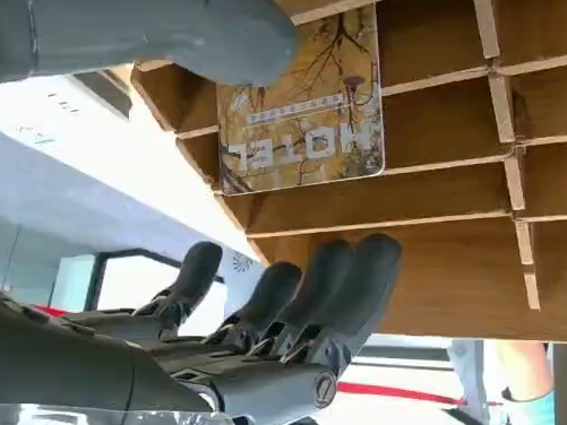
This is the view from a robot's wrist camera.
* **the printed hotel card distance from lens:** 141 mm
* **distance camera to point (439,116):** 152 mm
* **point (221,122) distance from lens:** 157 mm
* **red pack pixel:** no red pack in this image
